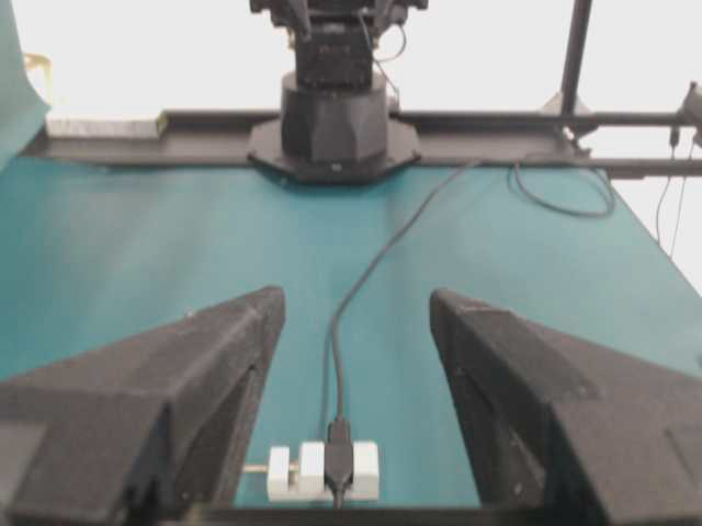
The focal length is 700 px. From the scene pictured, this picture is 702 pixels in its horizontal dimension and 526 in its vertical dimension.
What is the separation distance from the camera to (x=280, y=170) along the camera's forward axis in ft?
2.494

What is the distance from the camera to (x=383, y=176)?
2.474 feet

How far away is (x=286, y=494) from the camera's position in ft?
1.201

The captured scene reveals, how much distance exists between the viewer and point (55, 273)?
0.581 meters

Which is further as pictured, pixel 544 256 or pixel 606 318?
pixel 544 256

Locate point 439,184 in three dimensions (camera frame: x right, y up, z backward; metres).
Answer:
(0.105, 0.079, -0.728)

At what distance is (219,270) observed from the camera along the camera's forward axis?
58.6 cm

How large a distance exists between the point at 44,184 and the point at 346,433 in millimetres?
479

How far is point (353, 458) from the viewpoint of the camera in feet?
1.198

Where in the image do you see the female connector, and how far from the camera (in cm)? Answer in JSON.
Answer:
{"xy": [326, 472], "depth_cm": 35.8}

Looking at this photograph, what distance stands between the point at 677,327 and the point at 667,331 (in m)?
0.012

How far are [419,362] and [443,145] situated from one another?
0.449 meters

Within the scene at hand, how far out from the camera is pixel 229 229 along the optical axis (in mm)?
641

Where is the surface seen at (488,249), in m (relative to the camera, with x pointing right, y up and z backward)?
(0.131, 0.009, -0.608)

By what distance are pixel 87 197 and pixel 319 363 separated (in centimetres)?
34.5

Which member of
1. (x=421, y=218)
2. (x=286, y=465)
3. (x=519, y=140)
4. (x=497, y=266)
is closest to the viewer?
(x=286, y=465)

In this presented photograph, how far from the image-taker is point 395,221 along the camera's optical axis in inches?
25.69

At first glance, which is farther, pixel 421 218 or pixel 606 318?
pixel 421 218
